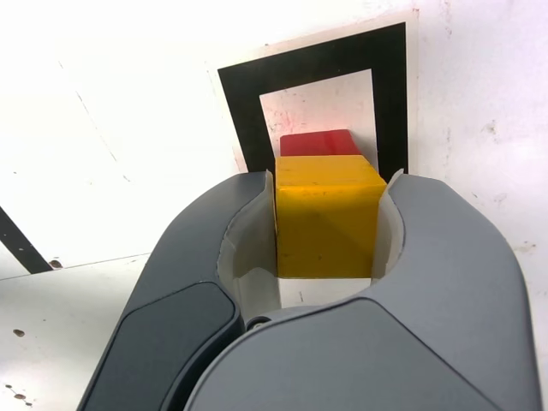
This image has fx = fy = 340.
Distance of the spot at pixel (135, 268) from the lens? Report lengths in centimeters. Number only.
25.3
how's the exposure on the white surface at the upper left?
It's very bright and looks washed out.
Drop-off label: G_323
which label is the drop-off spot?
The drop-off label is G_323.
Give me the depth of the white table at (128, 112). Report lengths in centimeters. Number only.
18.8
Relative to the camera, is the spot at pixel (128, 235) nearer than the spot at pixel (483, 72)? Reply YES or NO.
NO
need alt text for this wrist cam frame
A grey gripper around a yellow-orange block, with a red block and a black square outline on the white surface beyond.
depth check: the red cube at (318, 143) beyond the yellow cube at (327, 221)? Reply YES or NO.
YES
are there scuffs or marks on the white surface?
Yes, several marks.
